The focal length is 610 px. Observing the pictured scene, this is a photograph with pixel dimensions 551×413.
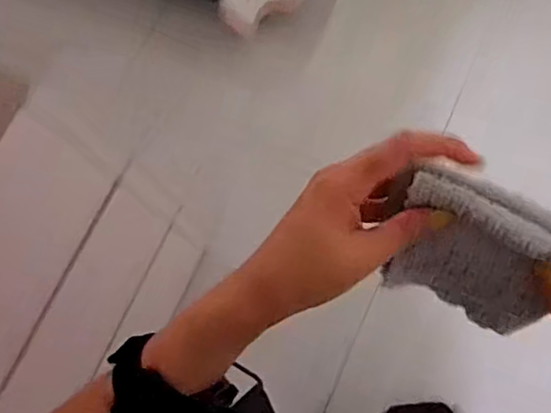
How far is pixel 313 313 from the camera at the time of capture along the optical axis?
1376 millimetres

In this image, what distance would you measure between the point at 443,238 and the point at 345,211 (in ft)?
0.22

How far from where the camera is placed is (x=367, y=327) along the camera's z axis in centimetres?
132.5

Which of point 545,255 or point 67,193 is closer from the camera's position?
point 545,255

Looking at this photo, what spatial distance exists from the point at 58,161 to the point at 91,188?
70 mm

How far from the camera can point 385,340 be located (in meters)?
1.29

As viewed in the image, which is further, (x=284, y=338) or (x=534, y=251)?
(x=284, y=338)

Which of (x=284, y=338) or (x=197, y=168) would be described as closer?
(x=284, y=338)

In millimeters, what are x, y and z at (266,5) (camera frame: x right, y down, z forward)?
(-20, -470, 1439)

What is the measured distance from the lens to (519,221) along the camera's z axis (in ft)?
1.04

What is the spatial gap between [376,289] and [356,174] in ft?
3.47

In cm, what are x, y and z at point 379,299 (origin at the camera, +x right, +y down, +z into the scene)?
(22.6, 20.1, 132.0)

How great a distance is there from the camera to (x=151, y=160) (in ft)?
5.93

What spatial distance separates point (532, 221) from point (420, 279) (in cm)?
10.3

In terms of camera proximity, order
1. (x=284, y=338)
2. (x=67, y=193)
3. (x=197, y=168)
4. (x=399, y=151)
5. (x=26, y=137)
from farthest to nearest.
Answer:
1. (x=197, y=168)
2. (x=284, y=338)
3. (x=67, y=193)
4. (x=26, y=137)
5. (x=399, y=151)

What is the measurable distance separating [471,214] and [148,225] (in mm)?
908

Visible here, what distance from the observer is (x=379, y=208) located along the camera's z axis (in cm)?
36.7

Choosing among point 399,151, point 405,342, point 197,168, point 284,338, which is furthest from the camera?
point 197,168

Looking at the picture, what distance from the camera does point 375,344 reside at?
130.3 centimetres

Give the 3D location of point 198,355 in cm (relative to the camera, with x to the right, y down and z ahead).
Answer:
(-4.2, 8.2, 34.7)

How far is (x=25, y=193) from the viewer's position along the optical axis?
80.2cm

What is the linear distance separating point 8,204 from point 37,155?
70mm

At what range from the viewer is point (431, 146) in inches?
12.39
